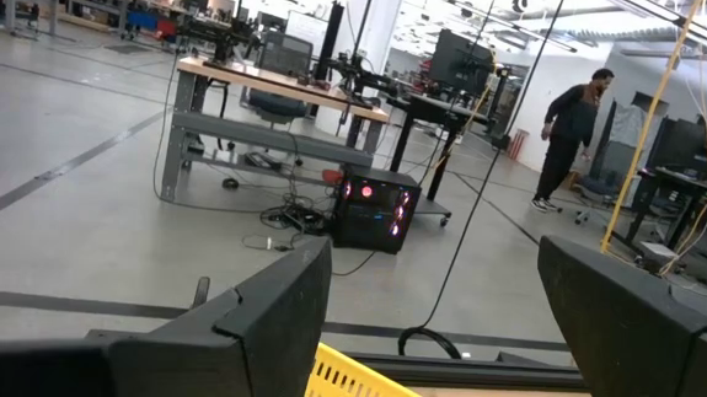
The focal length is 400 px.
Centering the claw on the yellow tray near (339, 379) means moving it 5.5 cm to the left and 19.8 cm down.
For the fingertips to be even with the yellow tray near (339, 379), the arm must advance 14.3 cm.
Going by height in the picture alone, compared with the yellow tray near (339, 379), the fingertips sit higher.
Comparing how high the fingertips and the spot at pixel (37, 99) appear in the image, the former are lower.
